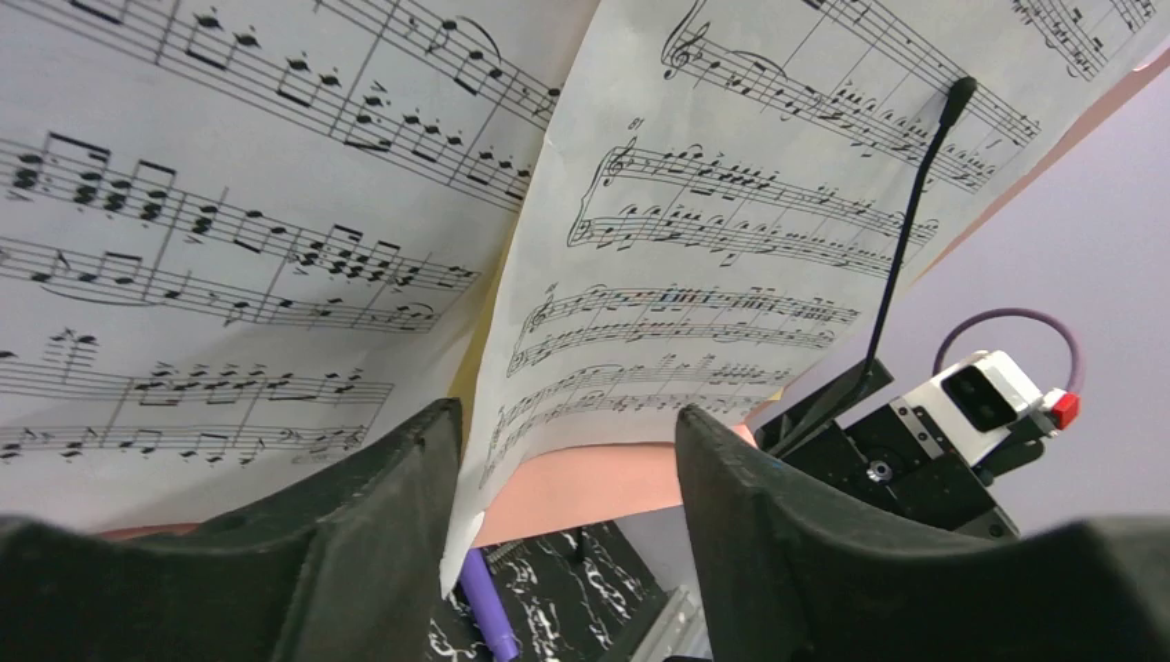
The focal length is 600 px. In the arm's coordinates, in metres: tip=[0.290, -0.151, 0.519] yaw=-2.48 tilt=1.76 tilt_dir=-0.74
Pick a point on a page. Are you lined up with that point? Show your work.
Page: at (741, 131)
Spot straight below the gripper: (488, 473)
Offset right in the image ≈ -0.008 m, after correcting for the viewing angle (in raw pixels, the point is right of the landing spot)
Offset up in the image ≈ 0.028 m
Image right, in the arm's axes = (cos(yaw), sin(yaw)) = (cos(-2.48), sin(-2.48)) = (-0.789, -0.614)
Image up, in the arm's axes = (-sin(yaw), cos(yaw)) = (0.614, -0.789)
Move = offset right × image right + offset up × image up = -0.008 × (-0.789, -0.614) + 0.028 × (0.614, -0.789) = (0.024, -0.017) m
Target = tip + move = (0.290, -0.151) + (0.024, -0.017) = (0.314, -0.168) m
Length of the move = √(0.024² + (-0.017)²) = 0.029 m
Lined up (within 0.02 m)? 0.029 ≥ 0.02, so no
